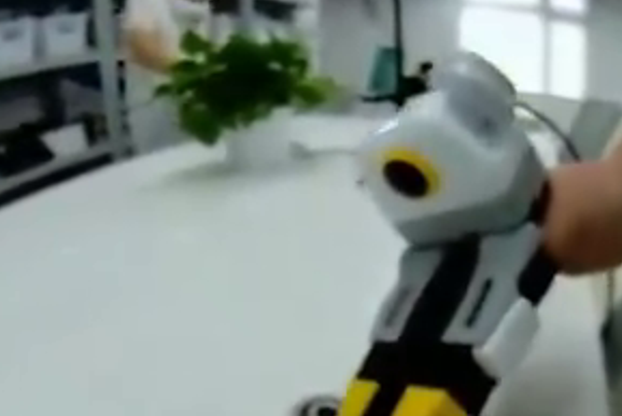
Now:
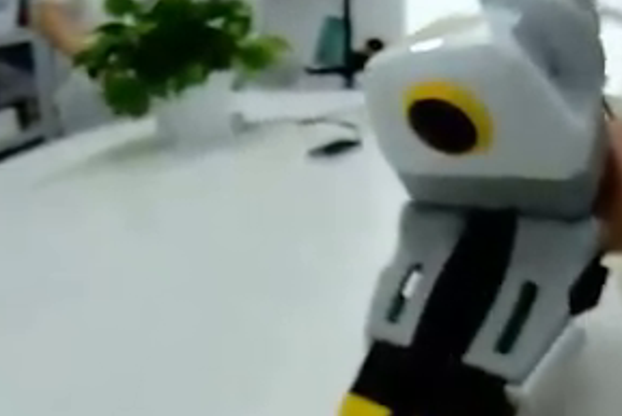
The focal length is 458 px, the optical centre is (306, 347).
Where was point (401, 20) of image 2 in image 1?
[454, 43]
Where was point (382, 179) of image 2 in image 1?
hidden
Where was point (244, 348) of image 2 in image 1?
[298, 319]
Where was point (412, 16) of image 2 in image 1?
[464, 38]
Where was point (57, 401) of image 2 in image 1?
[167, 348]
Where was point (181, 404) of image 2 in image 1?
[255, 350]
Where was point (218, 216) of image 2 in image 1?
[281, 232]
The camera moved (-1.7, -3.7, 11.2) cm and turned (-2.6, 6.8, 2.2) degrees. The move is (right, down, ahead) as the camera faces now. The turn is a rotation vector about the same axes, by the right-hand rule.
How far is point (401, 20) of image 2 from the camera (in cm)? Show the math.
Match in image 1: (454, 43)
Lens distortion: too large to triangulate
Depth: about 381.1 cm
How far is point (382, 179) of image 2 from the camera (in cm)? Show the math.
Match in image 1: hidden, so can't triangulate
Depth: about 49.7 cm
